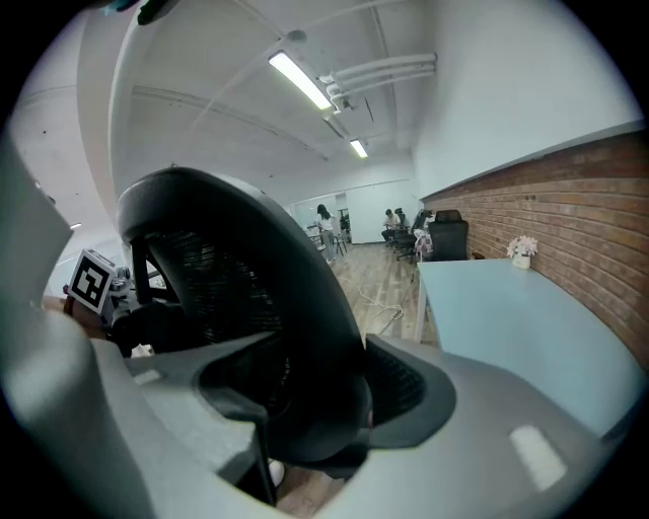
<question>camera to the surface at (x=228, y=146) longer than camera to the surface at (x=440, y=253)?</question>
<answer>yep</answer>
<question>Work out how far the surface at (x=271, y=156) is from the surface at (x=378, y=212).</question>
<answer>Roughly 4.2 m in a straight line.</answer>
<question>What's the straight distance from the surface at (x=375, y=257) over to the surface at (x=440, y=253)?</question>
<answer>It's about 2.4 m.</answer>
